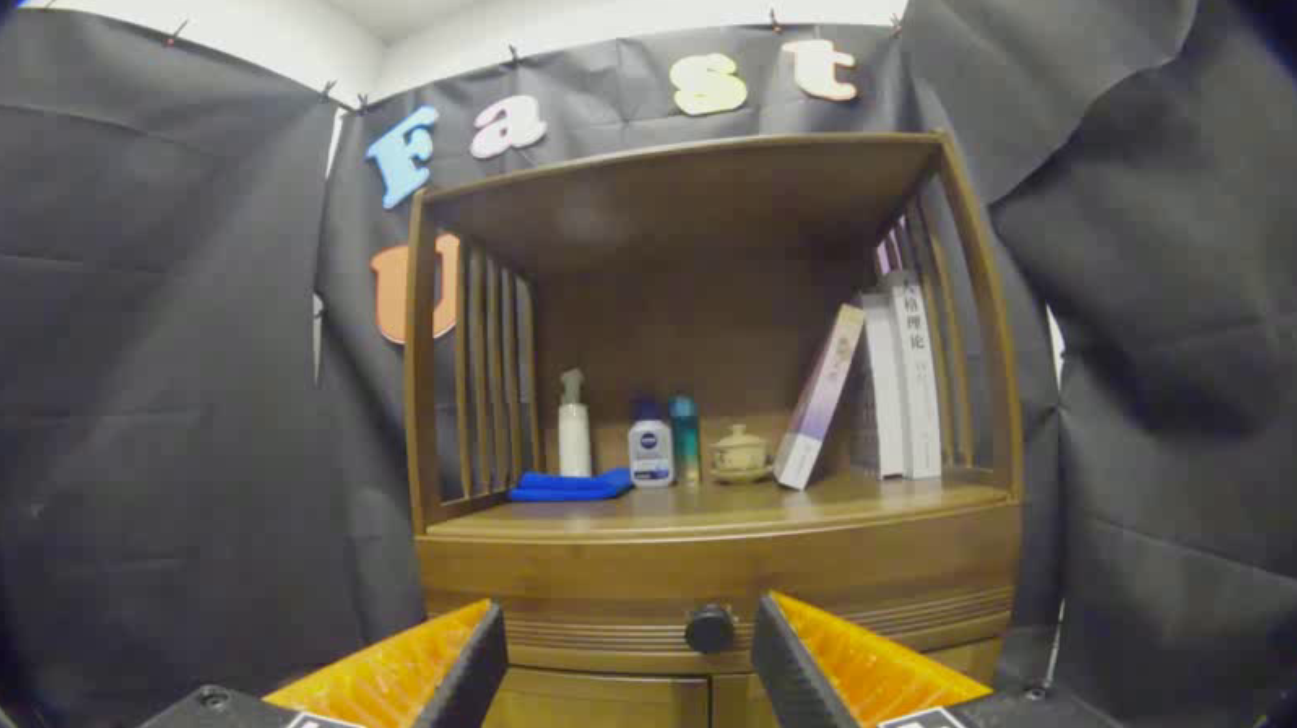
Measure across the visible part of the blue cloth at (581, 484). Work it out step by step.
Real span ≈ 15.3 cm
Opposite edges: (510, 489), (630, 482)
Span in pixels = √((630 - 510)² + (489 - 482)²) = 120 px
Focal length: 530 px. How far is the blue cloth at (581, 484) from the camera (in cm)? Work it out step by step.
Distance from the camera = focal length × real span / span in pixels = 530 × 15.3 / 120 = 67.6 cm
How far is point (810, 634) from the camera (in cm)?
11.6
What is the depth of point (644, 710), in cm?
38.5
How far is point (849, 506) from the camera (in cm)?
42.6
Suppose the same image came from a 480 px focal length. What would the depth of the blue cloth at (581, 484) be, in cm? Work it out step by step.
Distance from the camera = focal length × real span / span in pixels = 480 × 15.3 / 120 = 61.2 cm
